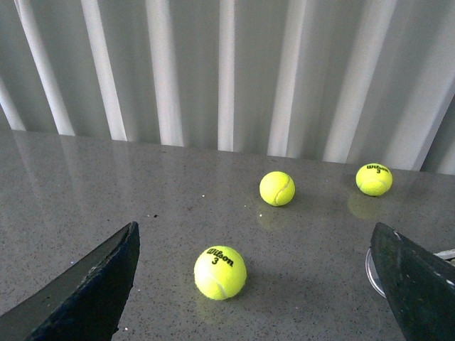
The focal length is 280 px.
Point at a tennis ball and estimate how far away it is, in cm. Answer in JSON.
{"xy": [220, 270], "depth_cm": 34.4}
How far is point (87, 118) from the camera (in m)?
0.782
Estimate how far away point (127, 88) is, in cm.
70.1
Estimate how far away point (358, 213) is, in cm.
54.7
